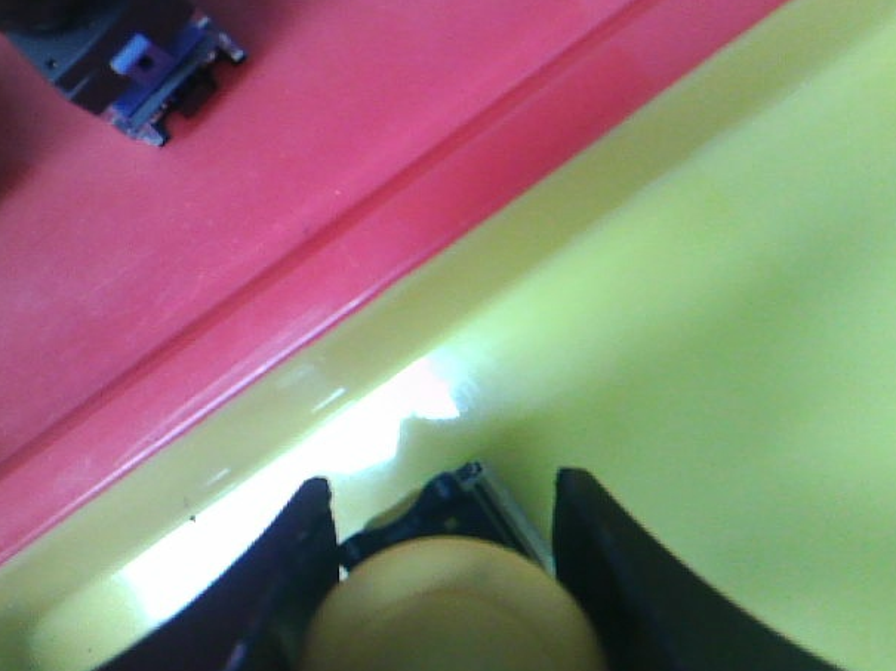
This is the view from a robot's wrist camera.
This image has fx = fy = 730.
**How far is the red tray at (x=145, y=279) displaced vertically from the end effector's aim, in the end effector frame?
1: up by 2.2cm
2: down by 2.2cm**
1: up by 2.2cm

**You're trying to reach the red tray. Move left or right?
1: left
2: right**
1: left

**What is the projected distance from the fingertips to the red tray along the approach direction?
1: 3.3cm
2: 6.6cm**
2: 6.6cm

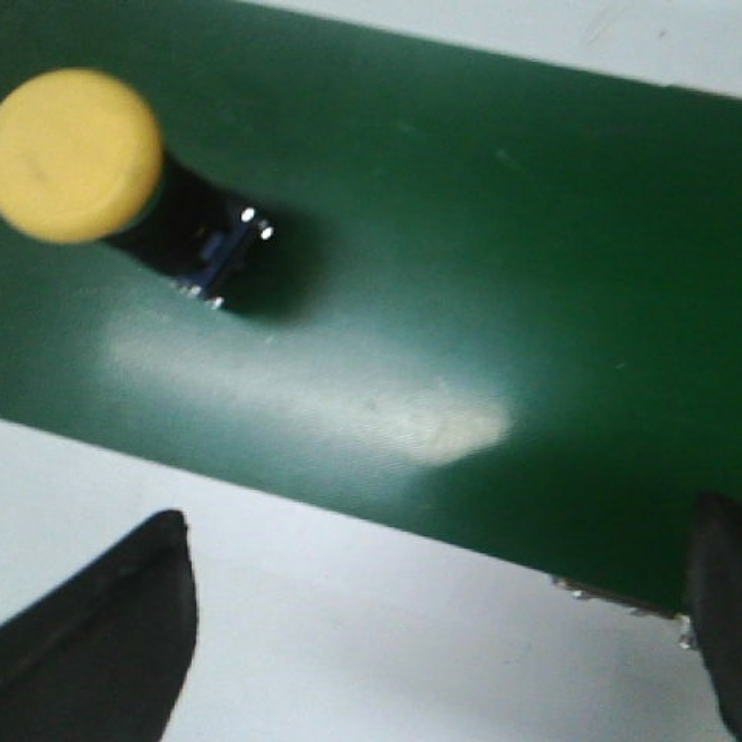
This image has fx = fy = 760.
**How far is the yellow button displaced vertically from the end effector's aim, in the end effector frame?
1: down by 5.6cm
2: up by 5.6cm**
2: up by 5.6cm

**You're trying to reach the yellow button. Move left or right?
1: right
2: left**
2: left

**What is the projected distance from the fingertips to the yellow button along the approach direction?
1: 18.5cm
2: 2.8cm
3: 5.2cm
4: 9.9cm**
3: 5.2cm

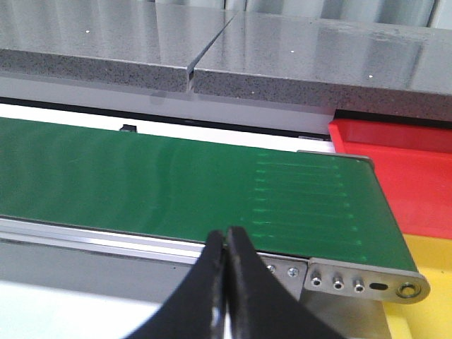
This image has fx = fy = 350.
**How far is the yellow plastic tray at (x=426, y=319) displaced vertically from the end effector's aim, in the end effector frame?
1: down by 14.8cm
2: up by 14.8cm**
1: down by 14.8cm

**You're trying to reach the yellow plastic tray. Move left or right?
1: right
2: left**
1: right

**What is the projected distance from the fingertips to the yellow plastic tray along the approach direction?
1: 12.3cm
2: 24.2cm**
1: 12.3cm

